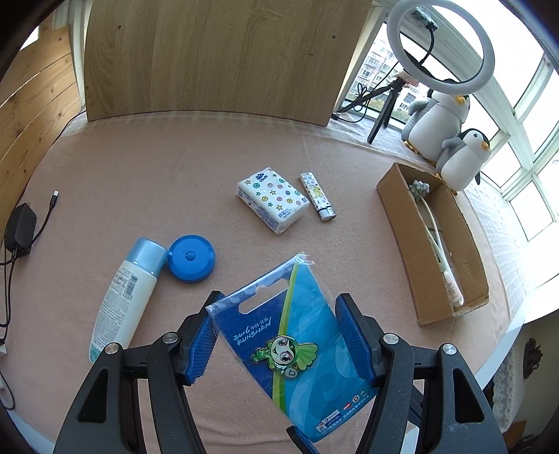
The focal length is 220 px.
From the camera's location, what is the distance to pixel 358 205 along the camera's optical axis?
32.0 centimetres

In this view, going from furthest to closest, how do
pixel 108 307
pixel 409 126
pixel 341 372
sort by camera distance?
pixel 409 126 > pixel 108 307 > pixel 341 372

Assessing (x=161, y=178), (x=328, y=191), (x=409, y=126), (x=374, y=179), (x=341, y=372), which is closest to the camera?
(x=341, y=372)

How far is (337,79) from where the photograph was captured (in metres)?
0.338

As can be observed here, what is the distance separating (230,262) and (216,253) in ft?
0.061

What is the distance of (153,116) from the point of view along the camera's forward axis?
318mm

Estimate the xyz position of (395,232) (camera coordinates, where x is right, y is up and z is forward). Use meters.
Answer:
(0.181, 0.009, 0.306)

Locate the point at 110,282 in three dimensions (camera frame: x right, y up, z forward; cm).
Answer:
(-18.2, -4.8, 17.3)

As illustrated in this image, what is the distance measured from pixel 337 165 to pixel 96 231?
1.263ft

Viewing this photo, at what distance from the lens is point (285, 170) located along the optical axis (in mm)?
315

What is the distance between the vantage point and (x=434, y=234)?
341mm

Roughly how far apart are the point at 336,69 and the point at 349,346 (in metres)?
0.459

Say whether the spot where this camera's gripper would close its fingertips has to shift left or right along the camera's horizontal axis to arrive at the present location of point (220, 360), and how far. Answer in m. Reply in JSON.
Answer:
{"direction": "left", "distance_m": 0.056}

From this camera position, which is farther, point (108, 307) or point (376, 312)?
point (376, 312)

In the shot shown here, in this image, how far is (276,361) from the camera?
0.093 m

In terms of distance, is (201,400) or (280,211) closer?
(201,400)

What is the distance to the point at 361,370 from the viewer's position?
0.232 feet

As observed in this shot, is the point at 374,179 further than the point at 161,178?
Yes

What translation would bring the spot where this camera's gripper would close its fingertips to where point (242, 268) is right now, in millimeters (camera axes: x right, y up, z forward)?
(-39, 2, 93)

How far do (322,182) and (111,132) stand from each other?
405mm

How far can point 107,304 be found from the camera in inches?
5.62

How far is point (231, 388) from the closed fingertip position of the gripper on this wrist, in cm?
11.8

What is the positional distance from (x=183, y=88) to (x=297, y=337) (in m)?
0.438

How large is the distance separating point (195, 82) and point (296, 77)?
0.632ft

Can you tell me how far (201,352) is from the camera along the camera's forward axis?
78 mm

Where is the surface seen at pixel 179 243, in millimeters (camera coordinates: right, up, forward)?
(-104, -6, 203)

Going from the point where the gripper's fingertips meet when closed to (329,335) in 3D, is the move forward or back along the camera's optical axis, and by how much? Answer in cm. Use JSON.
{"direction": "back", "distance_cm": 2.7}
